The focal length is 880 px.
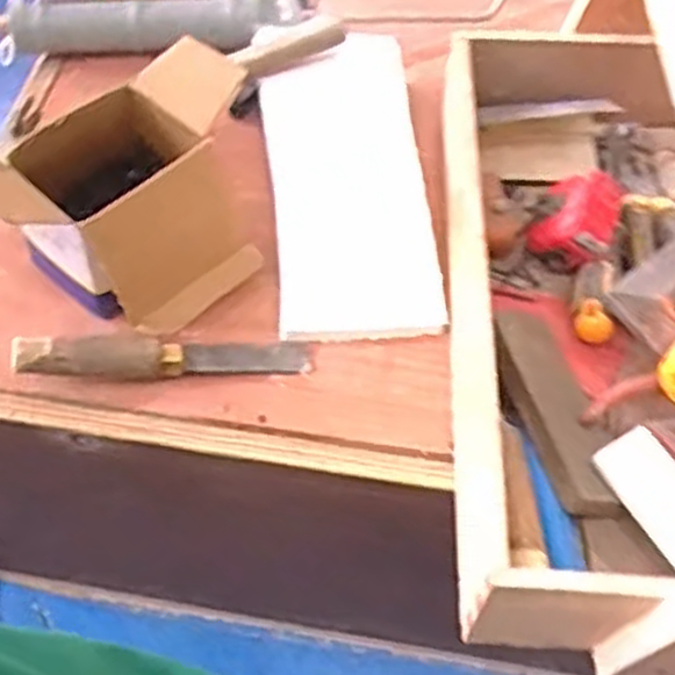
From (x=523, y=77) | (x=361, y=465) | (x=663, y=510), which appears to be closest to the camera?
(x=663, y=510)

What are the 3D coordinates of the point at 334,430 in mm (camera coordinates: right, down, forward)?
(-3, 65, 611)

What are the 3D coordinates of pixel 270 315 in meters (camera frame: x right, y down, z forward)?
(-0.052, -0.016, 0.671)

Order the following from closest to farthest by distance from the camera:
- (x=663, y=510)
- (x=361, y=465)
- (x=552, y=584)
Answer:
(x=552, y=584)
(x=663, y=510)
(x=361, y=465)

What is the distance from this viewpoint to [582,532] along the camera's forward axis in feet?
1.81

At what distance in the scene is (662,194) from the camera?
0.69m

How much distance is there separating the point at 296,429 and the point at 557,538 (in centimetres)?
18.7

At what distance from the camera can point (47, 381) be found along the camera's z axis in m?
0.60

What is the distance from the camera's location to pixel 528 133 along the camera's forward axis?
2.414 ft

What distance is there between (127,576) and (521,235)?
0.48 m

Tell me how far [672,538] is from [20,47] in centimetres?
68.0

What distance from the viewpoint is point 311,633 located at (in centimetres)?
85.0

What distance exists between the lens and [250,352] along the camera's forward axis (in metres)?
0.63

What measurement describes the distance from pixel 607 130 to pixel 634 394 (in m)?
0.27

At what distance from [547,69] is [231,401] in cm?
37.5

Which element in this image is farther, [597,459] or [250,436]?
[250,436]

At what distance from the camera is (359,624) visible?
840mm

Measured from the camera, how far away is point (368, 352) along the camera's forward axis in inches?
25.11

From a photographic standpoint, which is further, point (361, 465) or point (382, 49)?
point (382, 49)

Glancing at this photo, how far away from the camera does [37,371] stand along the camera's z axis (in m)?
0.59

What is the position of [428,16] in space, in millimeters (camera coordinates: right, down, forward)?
(84, -303, 856)

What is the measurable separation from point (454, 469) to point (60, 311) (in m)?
0.32

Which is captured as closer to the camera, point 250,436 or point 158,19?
point 250,436
